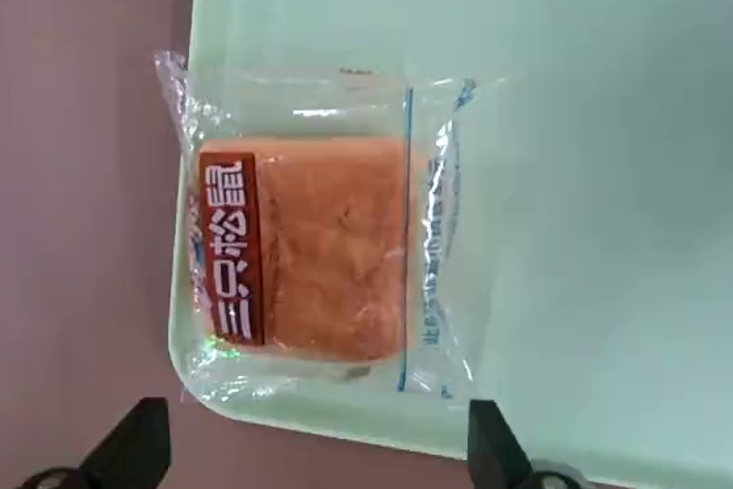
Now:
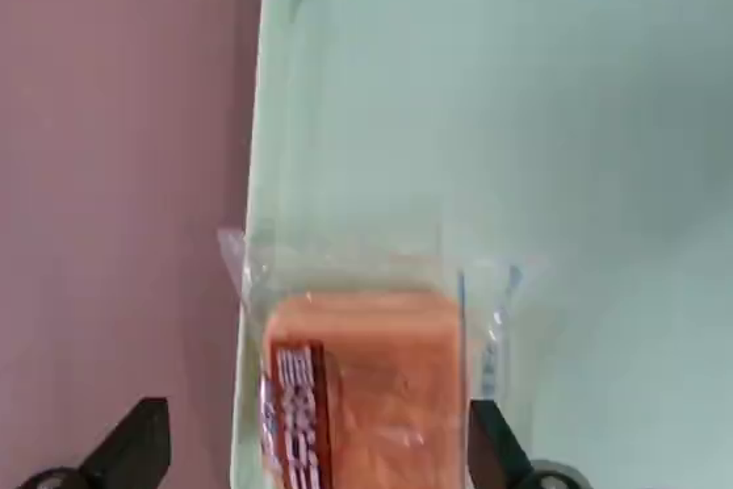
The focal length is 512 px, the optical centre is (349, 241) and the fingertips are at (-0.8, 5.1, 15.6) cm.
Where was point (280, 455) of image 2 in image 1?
[209, 287]
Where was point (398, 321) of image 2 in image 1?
[340, 141]
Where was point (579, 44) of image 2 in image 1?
out of view
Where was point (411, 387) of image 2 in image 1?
[352, 216]
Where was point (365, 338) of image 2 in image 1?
[303, 157]
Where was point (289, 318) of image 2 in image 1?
[222, 135]
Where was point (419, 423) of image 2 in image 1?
[360, 258]
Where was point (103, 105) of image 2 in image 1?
out of view
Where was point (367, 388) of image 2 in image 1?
[303, 217]
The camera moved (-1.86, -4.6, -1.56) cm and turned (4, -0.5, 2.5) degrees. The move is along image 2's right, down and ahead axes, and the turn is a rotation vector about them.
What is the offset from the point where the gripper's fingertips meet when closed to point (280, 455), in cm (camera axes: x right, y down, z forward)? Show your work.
Match in image 1: (209, 287)
Lens distortion: small
Corrected for the turn = (209, 287) rotated by (-4, 0.5, -2.5) degrees = (215, 329)
Parallax in y = 329 − 455 = -126 px
Pixels from centre = 329 − 241 = 88 px
Depth = (focal length × move down − pixels from centre × move ahead) ÷ parallax = (512 × (-4.6) − 88 × (-1.56)) ÷ (-126) = (-2355.2 − (-137.28)) ÷ (-126) = -2217.92 ÷ (-126) = 17.6 cm
Right of the camera = (x − centre x) × depth ÷ focal length = (280 − 349) × 17.6 ÷ 512 = -2.4 cm
Down from the camera = (y − centre y) × depth ÷ focal length = (455 − 241) × 17.6 ÷ 512 = 7.4 cm
From the fingertips = (right, down, depth) − fingertips = (-2.4, 7.4, 17.6) − (-0.8, 5.1, 15.6) = (-1.6, 2.3, 2.0) cm
Between the fingers? no
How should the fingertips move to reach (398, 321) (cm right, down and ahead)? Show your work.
Match in image 1: (340, 141)
Lens distortion: small
Corrected for the turn = (340, 141) rotated by (-4, 0.5, -2.5) degrees = (341, 178)
Parallax in y = 178 − 321 = -143 px
Pixels from centre = 178 − 241 = -63 px
Depth = (focal length × move down − pixels from centre × move ahead) ÷ parallax = (512 × (-4.6) − (-63) × (-1.56)) ÷ (-143) = (-2355.2 − 98.28) ÷ (-143) = -2453.48 ÷ (-143) = 17.2 cm
Right of the camera = (x − centre x) × depth ÷ focal length = (398 − 349) × 17.2 ÷ 512 = 1.6 cm
Down from the camera = (y − centre y) × depth ÷ focal length = (321 − 241) × 17.2 ÷ 512 = 2.7 cm
From the fingertips = (right, down, depth) − fingertips = (1.6, 2.7, 17.2) − (-0.8, 5.1, 15.6) = (2.4, -2.4, 1.6) cm
Between the fingers? no
